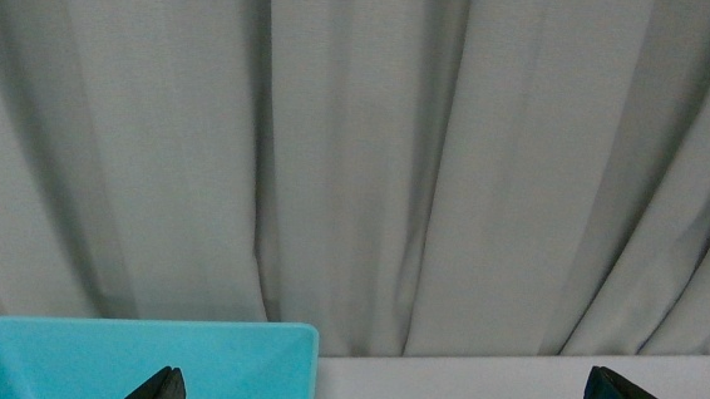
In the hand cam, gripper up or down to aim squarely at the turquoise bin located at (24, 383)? down
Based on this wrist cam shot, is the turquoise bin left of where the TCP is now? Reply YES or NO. YES
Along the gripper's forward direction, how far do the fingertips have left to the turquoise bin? 211 millimetres
